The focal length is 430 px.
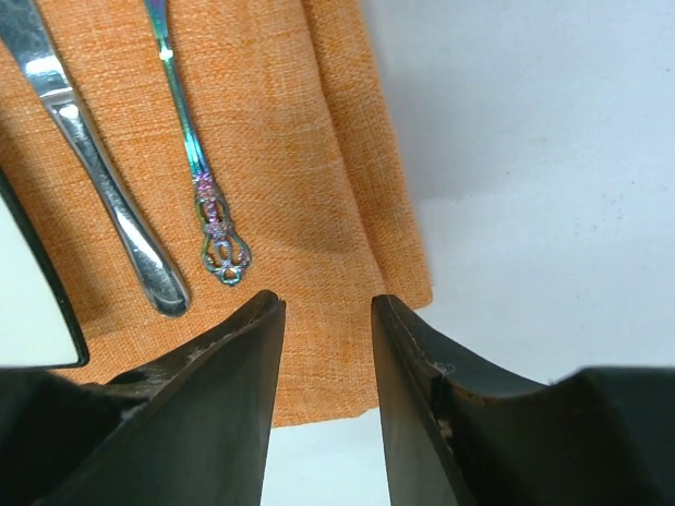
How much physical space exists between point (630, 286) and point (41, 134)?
0.276 metres

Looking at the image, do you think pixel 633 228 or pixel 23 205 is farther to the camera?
pixel 633 228

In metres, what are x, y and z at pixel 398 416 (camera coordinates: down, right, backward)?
(0.037, 0.014, -0.098)

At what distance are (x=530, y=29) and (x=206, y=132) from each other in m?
0.126

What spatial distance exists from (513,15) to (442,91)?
0.115 ft

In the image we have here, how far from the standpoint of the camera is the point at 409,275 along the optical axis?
195 mm

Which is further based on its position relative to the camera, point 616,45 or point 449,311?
point 449,311

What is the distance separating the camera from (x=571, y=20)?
0.514 ft

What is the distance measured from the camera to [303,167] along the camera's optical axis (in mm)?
155

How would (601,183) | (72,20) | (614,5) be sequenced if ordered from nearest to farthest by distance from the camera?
(72,20) < (614,5) < (601,183)

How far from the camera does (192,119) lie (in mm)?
153

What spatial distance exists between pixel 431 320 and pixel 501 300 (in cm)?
3.7

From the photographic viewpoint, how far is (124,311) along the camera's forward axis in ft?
0.614

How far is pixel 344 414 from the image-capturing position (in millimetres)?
218

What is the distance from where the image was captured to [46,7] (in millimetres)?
132

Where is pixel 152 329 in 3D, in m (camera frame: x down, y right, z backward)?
(0.035, -0.085, -0.194)

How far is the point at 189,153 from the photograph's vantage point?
0.158 meters

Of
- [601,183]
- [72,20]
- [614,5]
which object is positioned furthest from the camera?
[601,183]

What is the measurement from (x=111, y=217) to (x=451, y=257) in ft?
0.485

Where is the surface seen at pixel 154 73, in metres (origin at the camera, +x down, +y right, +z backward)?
(-0.062, -0.063, -0.144)

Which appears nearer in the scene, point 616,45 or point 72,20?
point 72,20

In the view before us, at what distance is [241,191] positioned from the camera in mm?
166
